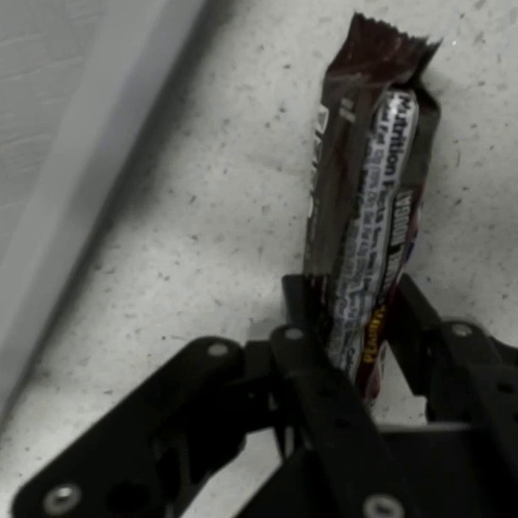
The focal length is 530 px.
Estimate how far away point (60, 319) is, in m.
0.179
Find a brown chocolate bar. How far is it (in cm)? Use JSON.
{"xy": [380, 110], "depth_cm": 11.4}
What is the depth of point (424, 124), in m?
0.120
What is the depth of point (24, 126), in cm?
14.4
